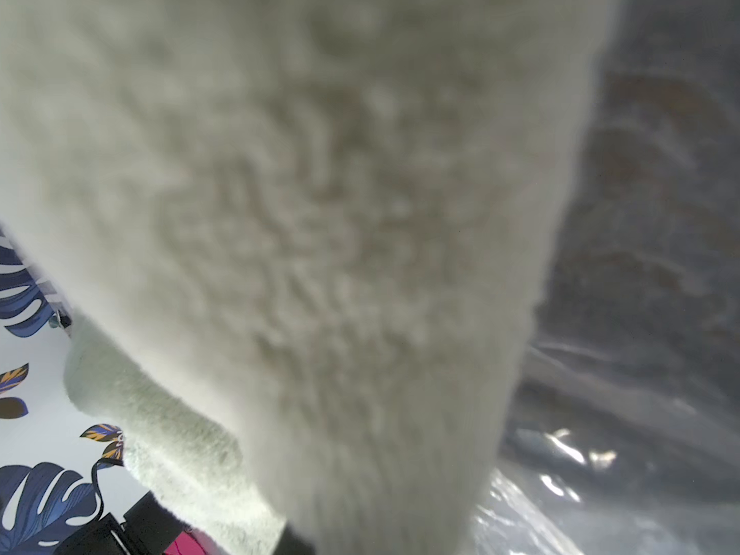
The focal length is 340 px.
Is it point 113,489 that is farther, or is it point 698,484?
point 113,489

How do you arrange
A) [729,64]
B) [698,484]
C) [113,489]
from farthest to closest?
[113,489]
[698,484]
[729,64]

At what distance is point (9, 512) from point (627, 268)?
804 mm

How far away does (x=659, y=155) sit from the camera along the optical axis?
4.8 centimetres

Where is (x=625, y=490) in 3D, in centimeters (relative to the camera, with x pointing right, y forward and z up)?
(5.3, 7.2, -4.1)

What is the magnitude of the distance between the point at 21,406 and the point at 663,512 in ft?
2.456

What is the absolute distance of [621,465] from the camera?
0.231 ft

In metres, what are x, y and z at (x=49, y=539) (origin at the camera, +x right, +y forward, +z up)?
(-0.510, 0.540, -0.390)

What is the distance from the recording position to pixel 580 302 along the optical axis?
64 mm

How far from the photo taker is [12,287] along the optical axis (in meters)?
0.501

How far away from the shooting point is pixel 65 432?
549 mm

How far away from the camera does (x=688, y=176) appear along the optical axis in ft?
0.151

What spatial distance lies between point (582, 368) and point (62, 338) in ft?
2.353

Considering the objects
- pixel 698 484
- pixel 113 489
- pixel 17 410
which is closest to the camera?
pixel 698 484

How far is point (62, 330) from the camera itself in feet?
1.776

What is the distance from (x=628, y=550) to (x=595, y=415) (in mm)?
35

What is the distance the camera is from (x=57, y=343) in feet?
1.765

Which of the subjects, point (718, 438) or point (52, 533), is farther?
point (52, 533)

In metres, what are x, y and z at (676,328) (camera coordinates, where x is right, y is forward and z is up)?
(0.048, 0.054, -0.007)

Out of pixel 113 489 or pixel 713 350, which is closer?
pixel 713 350

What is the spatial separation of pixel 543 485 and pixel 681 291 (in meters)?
0.057

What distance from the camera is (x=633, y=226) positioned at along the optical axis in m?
0.053

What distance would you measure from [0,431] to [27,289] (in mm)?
195
